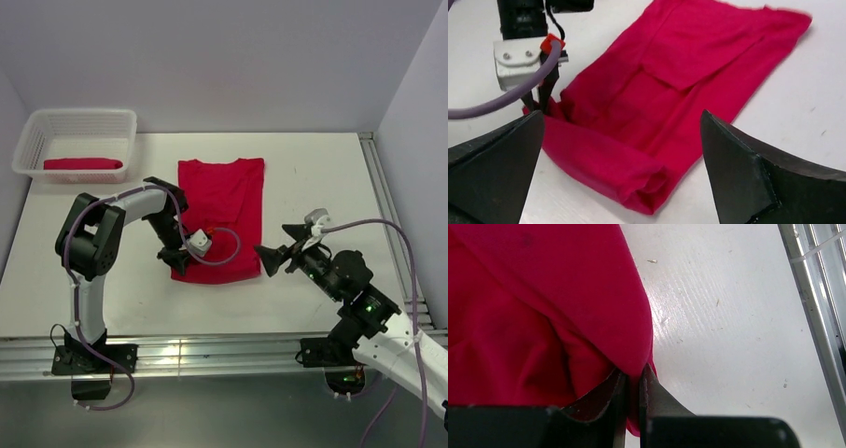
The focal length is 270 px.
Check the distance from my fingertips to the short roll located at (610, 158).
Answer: My estimate: 179 millimetres.
